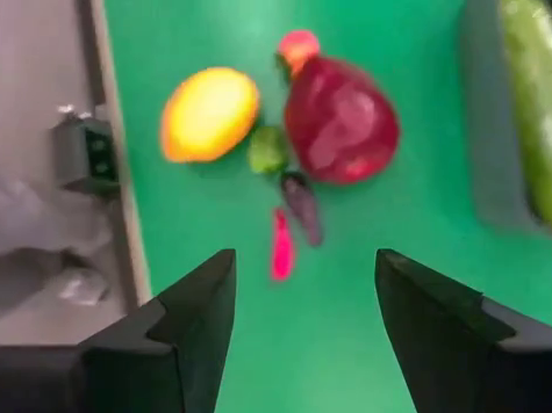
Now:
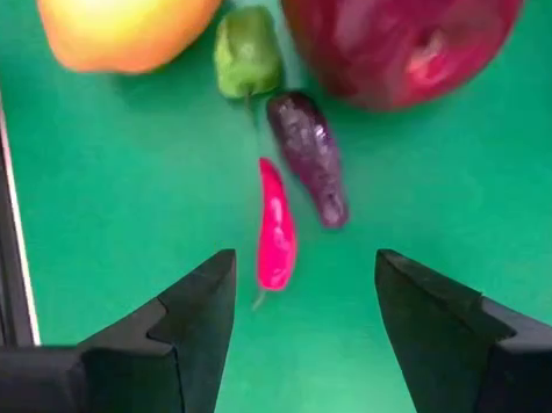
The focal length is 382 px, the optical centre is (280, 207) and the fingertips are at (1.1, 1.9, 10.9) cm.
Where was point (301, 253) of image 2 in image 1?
[297, 260]
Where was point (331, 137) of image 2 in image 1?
[313, 196]
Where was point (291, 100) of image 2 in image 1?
[291, 176]
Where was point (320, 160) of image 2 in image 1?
[307, 209]
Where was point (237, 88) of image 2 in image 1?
[262, 171]
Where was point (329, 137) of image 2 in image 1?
[312, 196]
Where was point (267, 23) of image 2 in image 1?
[278, 138]
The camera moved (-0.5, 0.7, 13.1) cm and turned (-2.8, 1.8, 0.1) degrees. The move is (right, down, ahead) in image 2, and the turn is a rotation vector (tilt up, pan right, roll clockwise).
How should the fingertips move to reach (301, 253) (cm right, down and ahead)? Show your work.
Same point in image 1: (297, 260)
Lens distortion: small
Without the rotation = (297, 260) rotated by (2.8, -1.8, -0.1) degrees = (285, 241)
Parallax in x = 285 - 301 = -16 px
Pixels from centre = 285 - 280 = 5 px
Depth = (focal length * move right - pixels from centre * move ahead) / parallax = (382 * (-0.5) - 5 * 13.1) / (-16) = (-191 - 65.5) / (-16) = -256.5 / (-16) = 16.0 cm
Right of the camera = (x - centre x) * depth / focal length = (301 - 280) * 16.0 / 382 = 0.9 cm
Down from the camera = (y - centre y) * depth / focal length = (253 - 207) * 16.0 / 382 = 1.9 cm
From the fingertips = (right, down, depth) - fingertips = (0.9, 1.9, 16.0) - (1.1, 1.9, 10.9) = (-0.2, 0.0, 5.1) cm
If I closed now, would that point be between the fingertips? no
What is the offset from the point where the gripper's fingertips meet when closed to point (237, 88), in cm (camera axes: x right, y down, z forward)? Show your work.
Same point in image 1: (262, 171)
Lens distortion: small
Without the rotation = (262, 171) rotated by (2.8, -1.8, -0.1) degrees = (250, 152)
Parallax in y = 152 - 88 = 64 px
Pixels from centre = 152 - 207 = -55 px
Depth = (focal length * move down - pixels from centre * move ahead) / parallax = (382 * 0.7 - (-55) * 13.1) / 64 = (267.4 - (-720.5)) / 64 = 987.9 / 64 = 15.4 cm
Right of the camera = (x - centre x) * depth / focal length = (237 - 280) * 15.4 / 382 = -1.7 cm
Down from the camera = (y - centre y) * depth / focal length = (88 - 207) * 15.4 / 382 = -4.8 cm
From the fingertips = (right, down, depth) - fingertips = (-1.7, -4.8, 15.4) - (1.1, 1.9, 10.9) = (-2.8, -6.7, 4.5) cm
If I closed now, would that point be between the fingertips? no
